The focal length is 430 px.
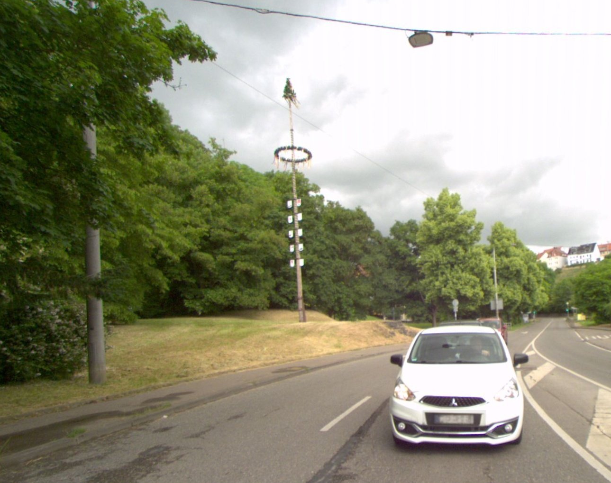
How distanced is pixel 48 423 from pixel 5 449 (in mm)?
1683

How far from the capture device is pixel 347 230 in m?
61.9

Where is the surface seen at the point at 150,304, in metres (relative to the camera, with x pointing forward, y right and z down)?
(41.45, -12.71, 5.63)

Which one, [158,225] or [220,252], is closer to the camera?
[158,225]

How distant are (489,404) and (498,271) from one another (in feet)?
192

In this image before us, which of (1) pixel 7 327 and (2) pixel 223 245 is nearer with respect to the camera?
(1) pixel 7 327

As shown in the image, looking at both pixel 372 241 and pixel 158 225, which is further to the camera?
pixel 372 241

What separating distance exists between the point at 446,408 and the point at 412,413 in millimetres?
420

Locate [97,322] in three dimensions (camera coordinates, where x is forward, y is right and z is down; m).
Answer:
(11.55, -4.66, 2.00)

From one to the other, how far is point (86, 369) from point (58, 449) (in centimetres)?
497

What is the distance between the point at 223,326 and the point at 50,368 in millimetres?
18143

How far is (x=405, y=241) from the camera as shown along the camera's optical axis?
6474 cm

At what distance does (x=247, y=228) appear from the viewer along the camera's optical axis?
4131 centimetres

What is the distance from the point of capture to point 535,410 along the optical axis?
261 inches

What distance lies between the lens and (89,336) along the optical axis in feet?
37.3

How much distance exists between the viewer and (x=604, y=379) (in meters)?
9.15

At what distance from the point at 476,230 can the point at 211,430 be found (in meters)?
40.7

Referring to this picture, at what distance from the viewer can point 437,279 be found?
4319cm

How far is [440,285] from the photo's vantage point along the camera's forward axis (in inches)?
1662

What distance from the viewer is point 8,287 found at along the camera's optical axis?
881cm

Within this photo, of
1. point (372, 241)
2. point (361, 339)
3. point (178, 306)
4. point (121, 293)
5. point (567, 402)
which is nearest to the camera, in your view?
point (567, 402)

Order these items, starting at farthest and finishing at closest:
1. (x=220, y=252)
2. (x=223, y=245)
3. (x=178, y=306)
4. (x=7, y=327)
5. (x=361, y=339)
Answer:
1. (x=178, y=306)
2. (x=223, y=245)
3. (x=220, y=252)
4. (x=361, y=339)
5. (x=7, y=327)

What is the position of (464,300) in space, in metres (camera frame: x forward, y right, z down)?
(44.01, 17.13, 5.94)
